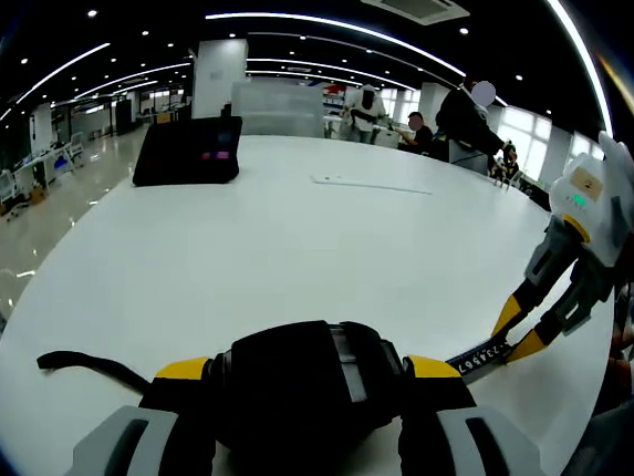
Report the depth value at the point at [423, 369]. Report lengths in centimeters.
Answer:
about 7.8 centimetres
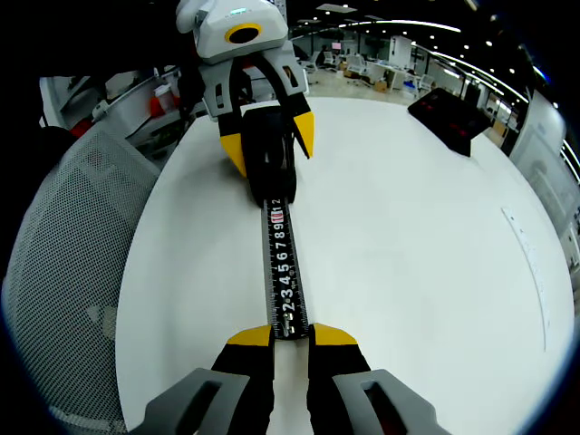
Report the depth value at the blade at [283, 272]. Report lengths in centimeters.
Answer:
about 14.1 centimetres
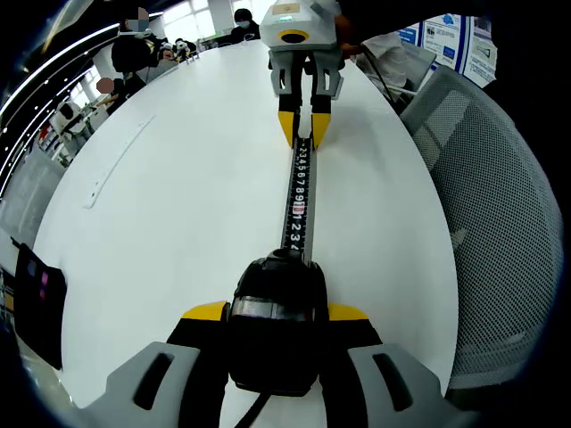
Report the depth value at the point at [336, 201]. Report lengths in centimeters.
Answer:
about 19.5 centimetres
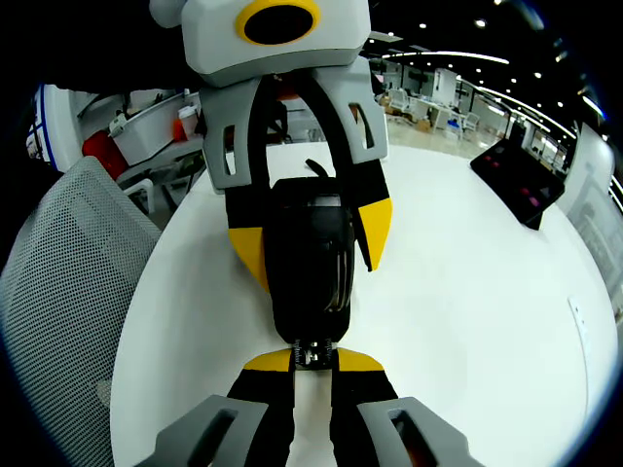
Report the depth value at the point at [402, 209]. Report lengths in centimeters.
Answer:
about 23.1 centimetres
